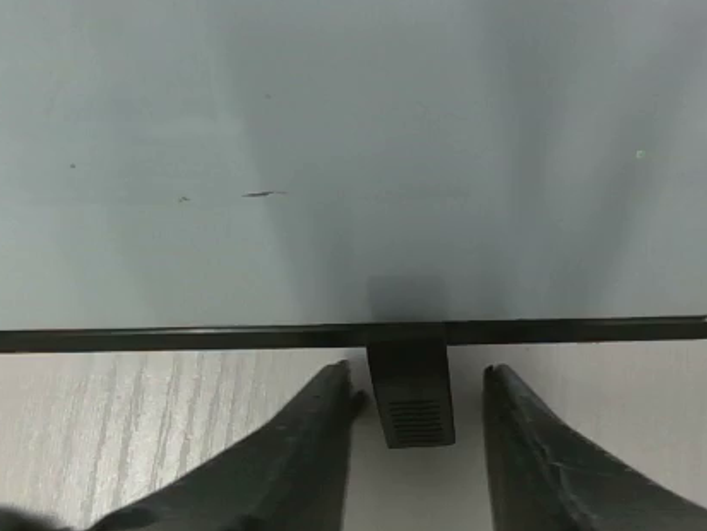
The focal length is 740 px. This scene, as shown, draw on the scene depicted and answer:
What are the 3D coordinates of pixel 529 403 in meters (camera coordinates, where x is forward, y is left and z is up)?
(0.114, -0.028, -0.022)

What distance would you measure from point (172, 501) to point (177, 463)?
3.01 inches

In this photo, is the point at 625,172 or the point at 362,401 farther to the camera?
the point at 362,401

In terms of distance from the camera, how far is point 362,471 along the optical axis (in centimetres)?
15.1

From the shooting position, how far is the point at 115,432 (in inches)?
6.16

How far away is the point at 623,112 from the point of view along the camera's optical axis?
0.289 feet

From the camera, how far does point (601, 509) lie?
0.07m

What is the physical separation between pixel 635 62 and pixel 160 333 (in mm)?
86

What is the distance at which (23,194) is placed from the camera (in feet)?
0.34

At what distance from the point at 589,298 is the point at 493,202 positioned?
0.03 m

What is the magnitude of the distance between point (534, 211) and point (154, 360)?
9.1cm

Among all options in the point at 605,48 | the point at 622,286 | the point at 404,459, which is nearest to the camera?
the point at 605,48

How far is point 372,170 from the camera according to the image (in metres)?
0.10

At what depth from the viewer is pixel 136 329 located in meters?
0.13

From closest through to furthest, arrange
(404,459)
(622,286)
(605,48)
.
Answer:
(605,48)
(622,286)
(404,459)

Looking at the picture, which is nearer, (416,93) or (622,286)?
(416,93)

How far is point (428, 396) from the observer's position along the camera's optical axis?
5.34 inches

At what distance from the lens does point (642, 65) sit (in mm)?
83

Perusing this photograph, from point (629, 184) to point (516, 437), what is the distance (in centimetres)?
3.9

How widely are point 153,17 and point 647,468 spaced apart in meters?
0.12

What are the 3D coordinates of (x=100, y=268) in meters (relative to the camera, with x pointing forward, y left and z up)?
(0.116, 0.038, -0.001)

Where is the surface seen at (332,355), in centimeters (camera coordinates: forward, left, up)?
(15.5, 0.4, -1.9)

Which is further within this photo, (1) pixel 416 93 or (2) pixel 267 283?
(2) pixel 267 283
